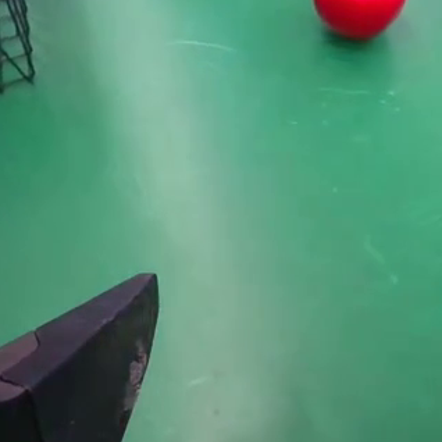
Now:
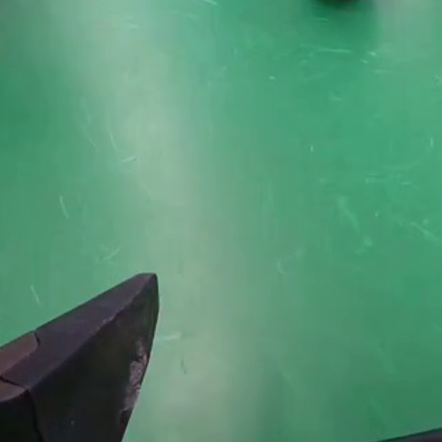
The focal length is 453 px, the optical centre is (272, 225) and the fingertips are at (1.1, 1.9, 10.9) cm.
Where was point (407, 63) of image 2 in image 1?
[425, 100]
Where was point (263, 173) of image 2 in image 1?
[287, 214]
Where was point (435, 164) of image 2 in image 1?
out of view
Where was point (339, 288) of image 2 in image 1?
[367, 327]
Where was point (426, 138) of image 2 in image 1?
out of view
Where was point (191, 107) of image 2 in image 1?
[215, 153]
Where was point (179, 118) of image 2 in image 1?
[205, 164]
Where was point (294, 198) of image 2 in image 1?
[319, 239]
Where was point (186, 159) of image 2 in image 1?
[212, 203]
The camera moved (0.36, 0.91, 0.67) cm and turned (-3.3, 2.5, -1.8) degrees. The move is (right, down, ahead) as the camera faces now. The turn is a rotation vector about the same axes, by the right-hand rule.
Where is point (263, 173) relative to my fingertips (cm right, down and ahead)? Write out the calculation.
In image 1: (287, 214)
Lens distortion: small
With the camera's turn undone = (287, 214) rotated by (3.3, -2.5, 1.8) degrees = (268, 188)
Disparity in y = 188 - 173 = 15 px
Pixels from centre = 188 - 225 = -37 px
Depth = (focal length * move down - pixels from centre * move ahead) / disparity = (453 * 0.91 - (-37) * 0.67) / 15 = (412.23 - (-24.79)) / 15 = 437.02 / 15 = 29.1 cm
Right of the camera = (x - centre x) * depth / focal length = (263 - 272) * 29.1 / 453 = -0.6 cm
Down from the camera = (y - centre y) * depth / focal length = (173 - 225) * 29.1 / 453 = -3.3 cm
Offset = (right, down, depth) - fingertips = (-0.6, -3.3, 29.1) - (1.1, 1.9, 10.9) = (-1.7, -5.2, 18.2) cm
Is that point where the fingertips would close? no
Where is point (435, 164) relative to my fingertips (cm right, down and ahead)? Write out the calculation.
In image 1: out of view, so can't triangulate
Depth by eye ~ 28.4 cm
Right of the camera = (x - centre x) * depth / focal length = (435 - 272) * 28.4 / 453 = 10.2 cm
Down from the camera = (y - centre y) * depth / focal length = (164 - 225) * 28.4 / 453 = -3.8 cm
Offset = (right, down, depth) - fingertips = (10.2, -3.8, 28.4) - (1.1, 1.9, 10.9) = (9.1, -5.7, 17.5) cm
Is that point where the fingertips would close? no
